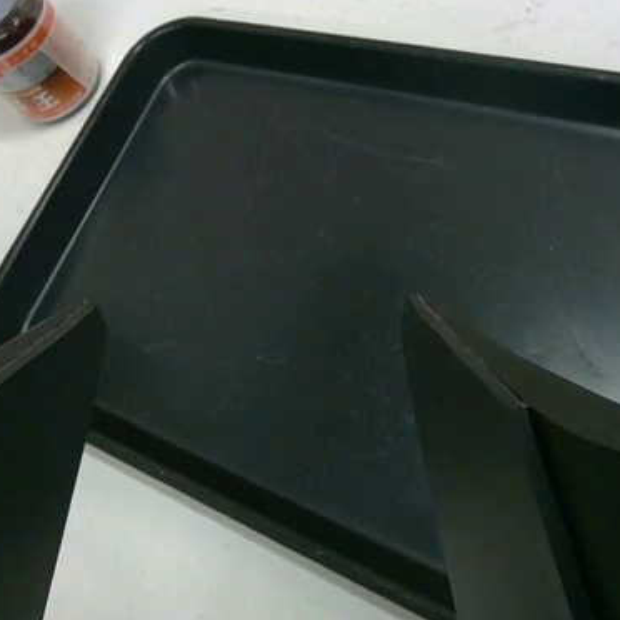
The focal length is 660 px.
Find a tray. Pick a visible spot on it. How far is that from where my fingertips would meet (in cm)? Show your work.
Where the fingertips would meet: at (251, 314), depth ~ 14.9 cm
Tray: at (260, 189), depth ~ 35.5 cm
Forward = object depth - fingertip depth = 35.5 - 14.9 = 20.6 cm
Right of the fingertips ~ -0.2 cm
Down from the fingertips ~ -4.1 cm
Distance = sqrt(forward**2 + right**2 + down**2) = sqrt(20.6**2 + (-0.2)**2 + (-4.1)**2) = 21.0 cm
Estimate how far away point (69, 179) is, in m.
0.375
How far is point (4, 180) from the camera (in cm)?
42.1
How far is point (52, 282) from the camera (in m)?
0.369
